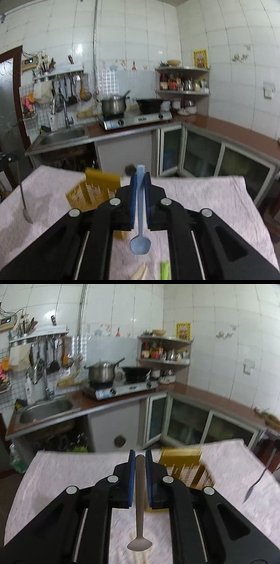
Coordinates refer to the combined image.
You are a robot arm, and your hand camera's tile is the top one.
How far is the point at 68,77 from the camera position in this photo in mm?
1170

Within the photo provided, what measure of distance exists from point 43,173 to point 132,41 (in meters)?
1.738

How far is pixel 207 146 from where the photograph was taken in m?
1.166

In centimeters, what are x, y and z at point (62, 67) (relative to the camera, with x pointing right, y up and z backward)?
(-85.8, 80.9, -112.1)

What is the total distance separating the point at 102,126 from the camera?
125.4 centimetres

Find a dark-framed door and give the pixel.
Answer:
[3, 103]

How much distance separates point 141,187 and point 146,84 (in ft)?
5.797

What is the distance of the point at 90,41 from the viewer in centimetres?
117.0

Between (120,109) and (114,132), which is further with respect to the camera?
(120,109)

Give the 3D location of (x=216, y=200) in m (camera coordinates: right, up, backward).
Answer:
(0.280, -0.219, -0.388)

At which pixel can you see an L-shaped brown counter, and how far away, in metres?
[236,131], 1.060 metres

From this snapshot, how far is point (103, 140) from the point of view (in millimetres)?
1090

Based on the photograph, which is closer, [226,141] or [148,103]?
[226,141]

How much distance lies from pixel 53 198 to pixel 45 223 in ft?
0.415

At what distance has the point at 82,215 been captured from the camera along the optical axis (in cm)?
6.7

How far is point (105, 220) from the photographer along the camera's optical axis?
2.44 inches

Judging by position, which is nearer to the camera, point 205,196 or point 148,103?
point 205,196

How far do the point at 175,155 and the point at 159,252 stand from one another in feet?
4.368

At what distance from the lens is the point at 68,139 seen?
3.525 ft
